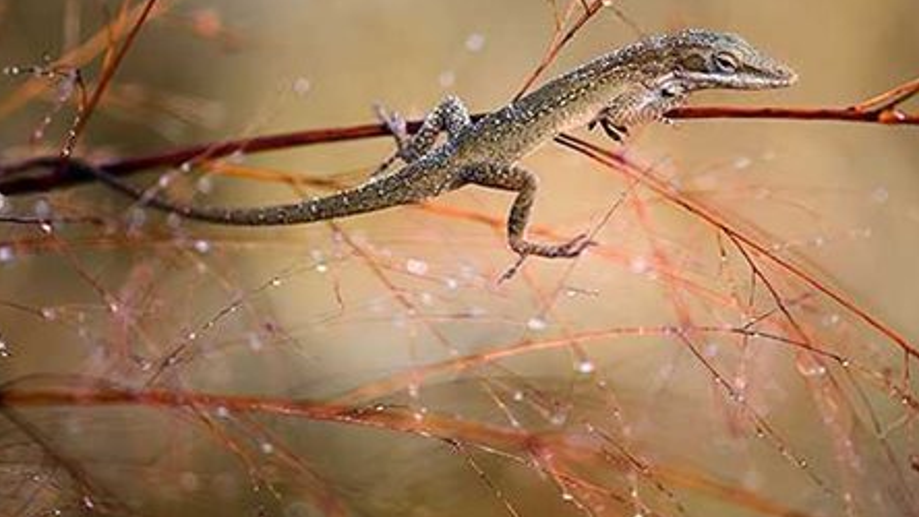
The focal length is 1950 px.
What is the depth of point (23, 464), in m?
0.20
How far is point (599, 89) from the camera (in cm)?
20.0
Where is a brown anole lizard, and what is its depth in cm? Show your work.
Location: (514, 135)
Endpoints: (141, 203), (793, 73)
Span in pixels = sqrt((793 - 141)^2 + (203 - 73)^2) = 665 px
Actual span ≈ 6.8 cm
Depth = focal length * actual span / span in pixels = 1950 * 6.8 / 665 = 19.9 cm
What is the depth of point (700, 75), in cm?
20.4
